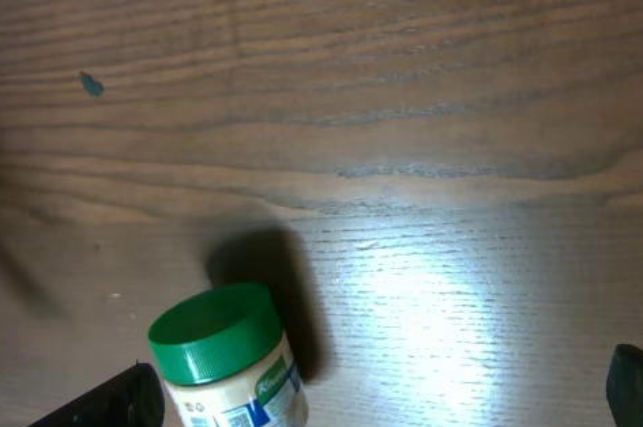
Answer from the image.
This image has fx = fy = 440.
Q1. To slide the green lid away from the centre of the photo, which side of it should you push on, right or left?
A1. right

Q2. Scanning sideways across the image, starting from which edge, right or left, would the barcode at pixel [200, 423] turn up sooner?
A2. left

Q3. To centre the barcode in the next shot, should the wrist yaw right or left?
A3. left

